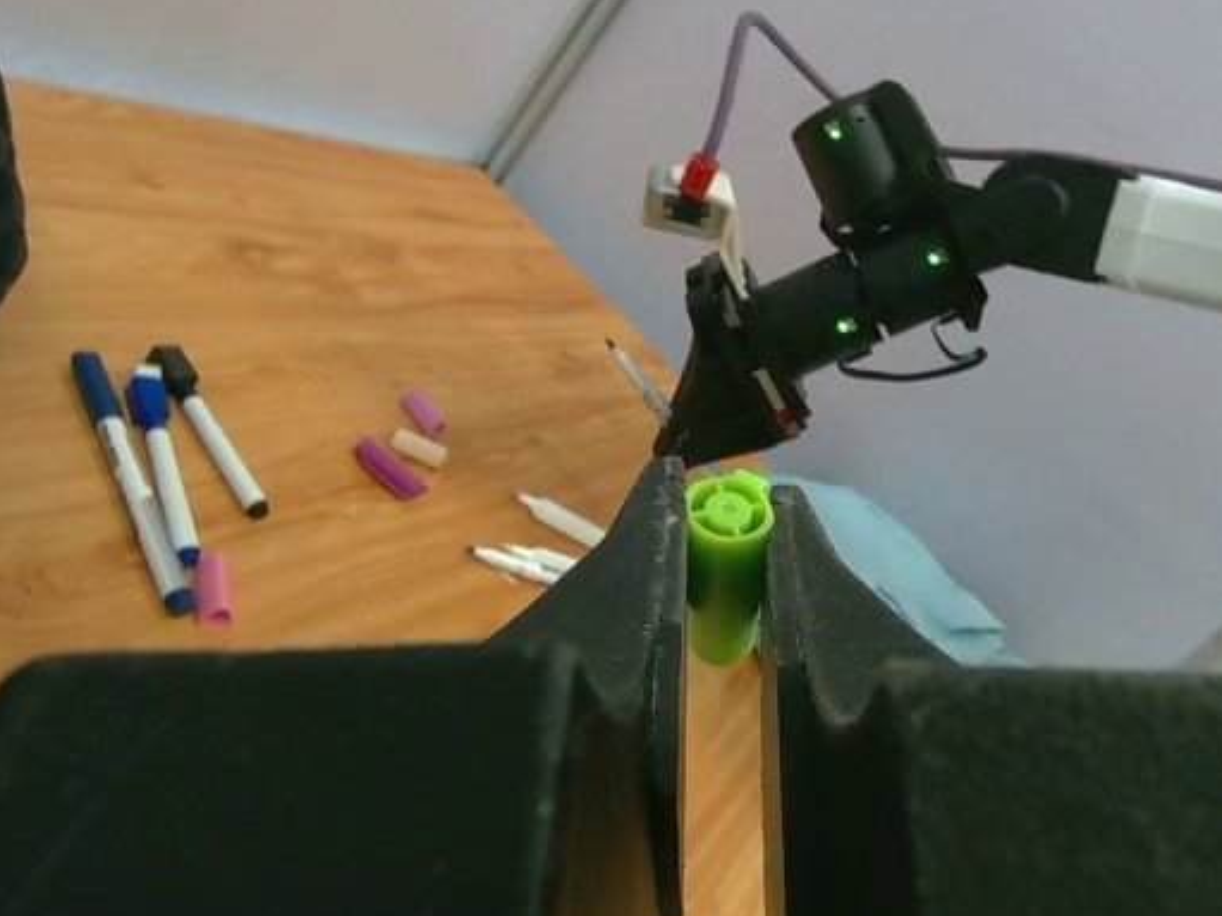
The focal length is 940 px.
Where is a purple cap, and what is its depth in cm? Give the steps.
Position in the image: (376, 460)
Endpoints: (360, 446), (417, 496)
Size in the image = sqrt((417 - 360)^2 + (496 - 446)^2) = 76 px
Real size ≈ 4.1 cm
Depth = focal length * real size / size in the image = 940 * 4.1 / 76 = 50.7 cm
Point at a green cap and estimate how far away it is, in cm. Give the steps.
Position in the image: (728, 508)
Endpoints: (730, 474), (730, 663)
Size in the image = 663 - 474 = 189 px
Real size ≈ 2.6 cm
Depth = focal length * real size / size in the image = 940 * 2.6 / 189 = 12.9 cm
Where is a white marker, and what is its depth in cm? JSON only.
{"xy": [149, 393], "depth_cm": 41.8}
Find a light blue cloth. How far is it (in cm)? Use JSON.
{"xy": [881, 551], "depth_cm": 77.3}
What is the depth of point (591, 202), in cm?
96.7
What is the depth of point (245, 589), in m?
0.39
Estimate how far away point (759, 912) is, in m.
0.43
